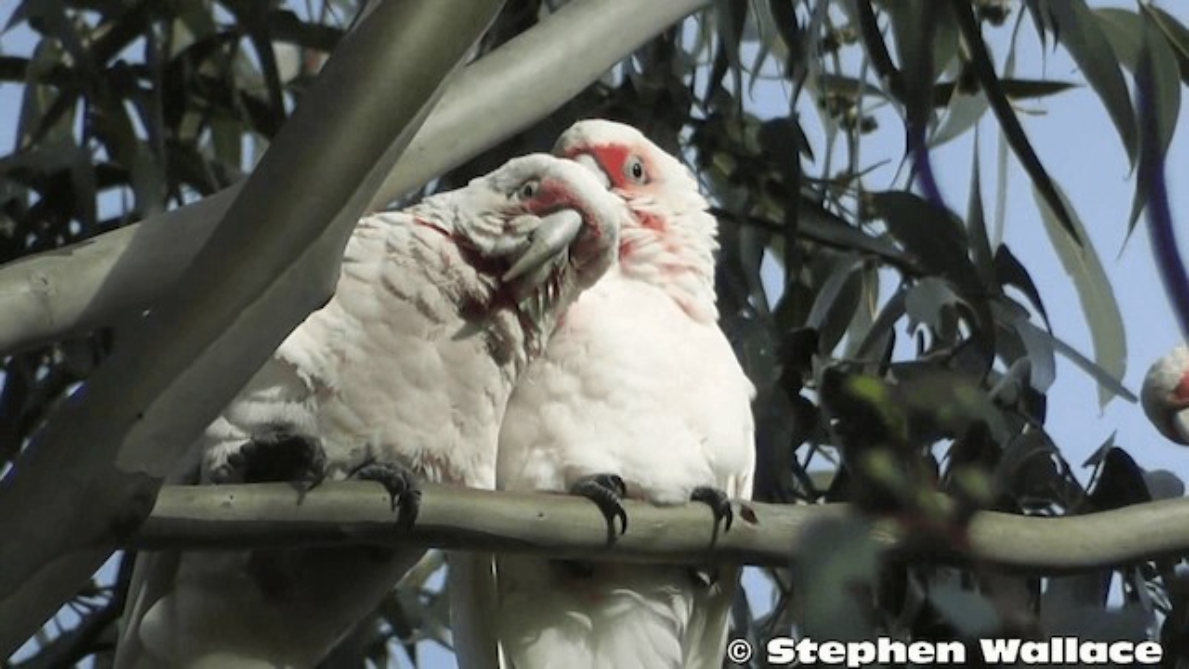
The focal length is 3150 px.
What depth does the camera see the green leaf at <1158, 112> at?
173.0 cm.
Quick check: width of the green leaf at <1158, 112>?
2.1 cm.
